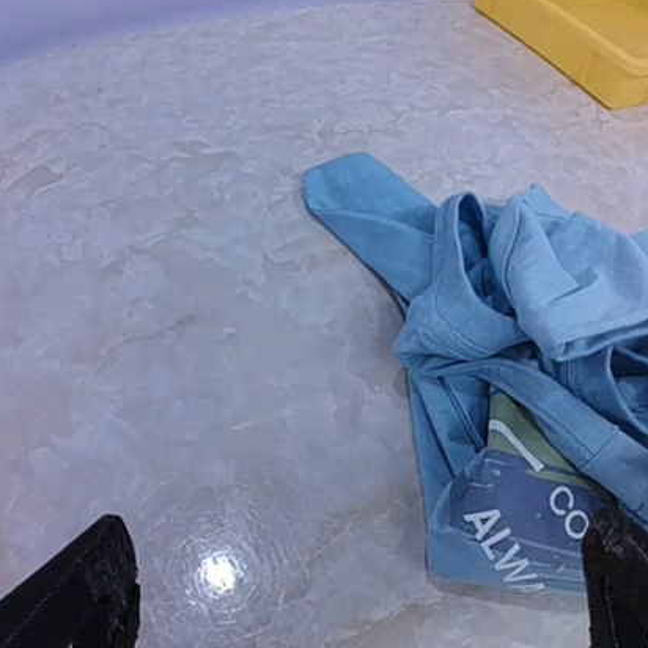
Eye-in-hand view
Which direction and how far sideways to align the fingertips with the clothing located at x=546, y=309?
7.4cm to the right

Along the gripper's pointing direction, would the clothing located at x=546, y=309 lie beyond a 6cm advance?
Yes

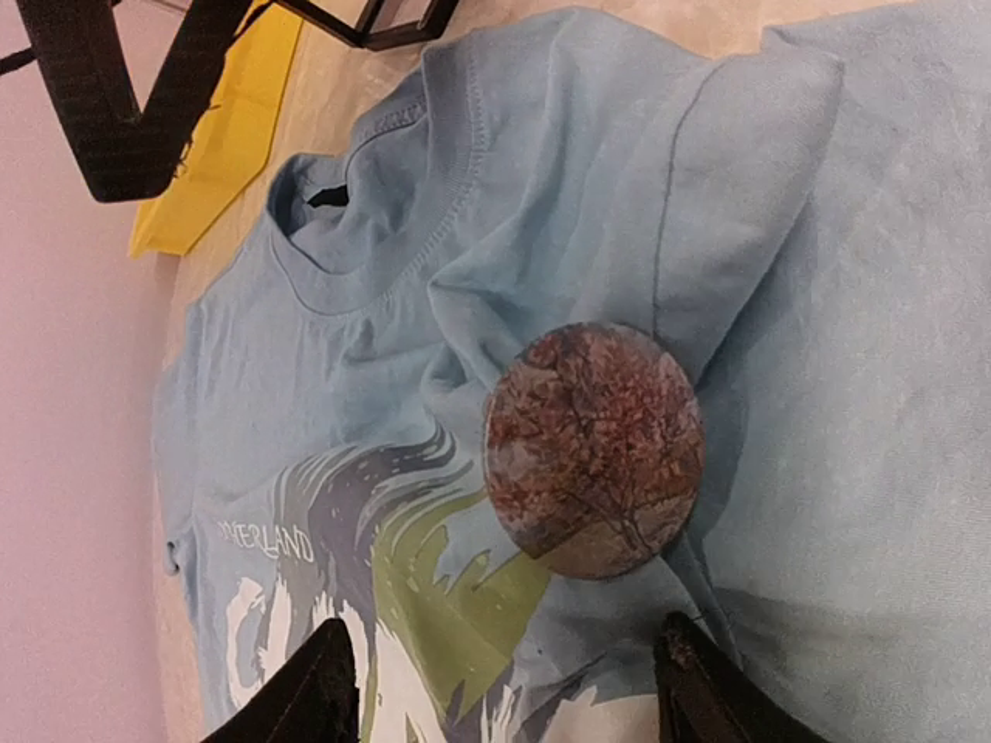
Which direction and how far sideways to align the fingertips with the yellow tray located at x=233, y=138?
18.3cm to the left

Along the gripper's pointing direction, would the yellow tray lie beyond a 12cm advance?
Yes

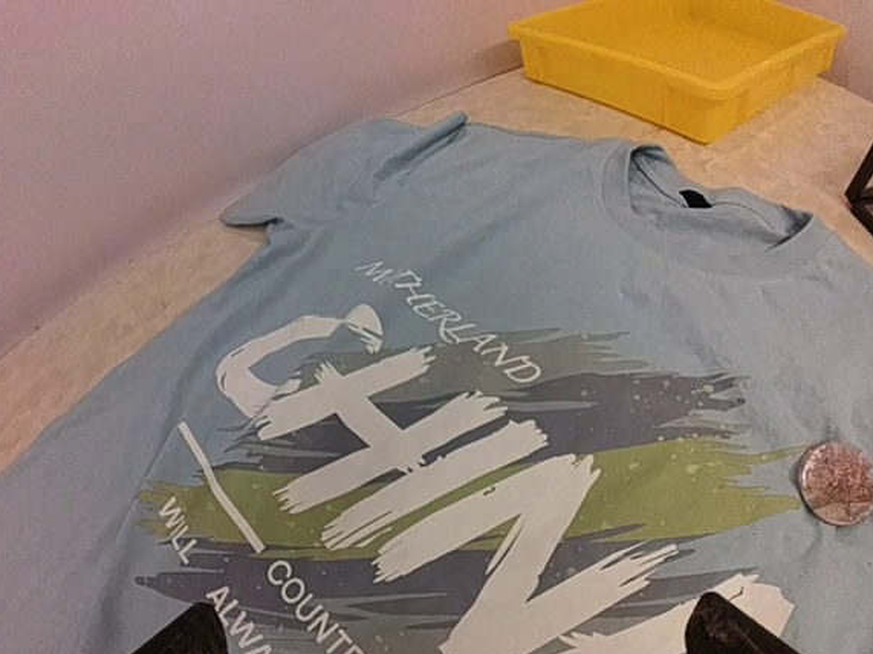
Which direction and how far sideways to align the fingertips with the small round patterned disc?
17.8cm to the right

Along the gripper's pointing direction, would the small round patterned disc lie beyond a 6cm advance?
Yes

